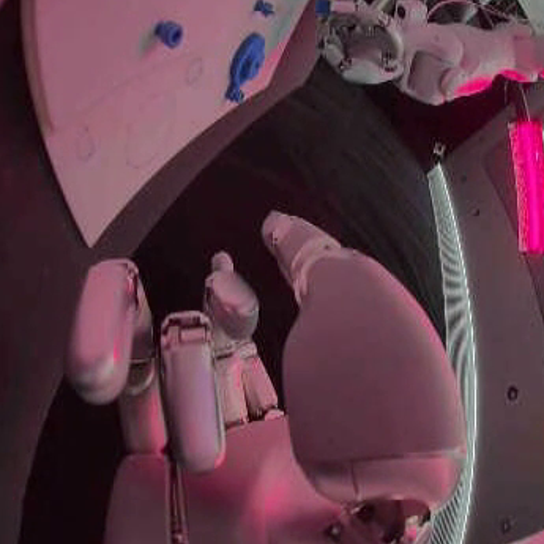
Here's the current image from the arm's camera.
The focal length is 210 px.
Checking: how far is the spot at pixel (133, 219) from my camera right now in cm? Answer: Roughly 24.7 centimetres
How far away does the spot at pixel (150, 117) sit from the point where this was shot in cm? Answer: Roughly 16.1 centimetres
Pick the nearer of the spot at pixel (167, 133) and the spot at pixel (130, 166). Answer: The spot at pixel (130, 166)
What's the z-distance of the spot at pixel (265, 82) from the camera in cm? Answer: Roughly 36.9 centimetres
Kindly provide the distance between the spot at pixel (201, 111) and the spot at pixel (133, 219). I need it in cm. Answer: Roughly 14.1 centimetres
Report the depth value at the spot at pixel (201, 111). I need it in cm. Answer: Roughly 23.6 centimetres
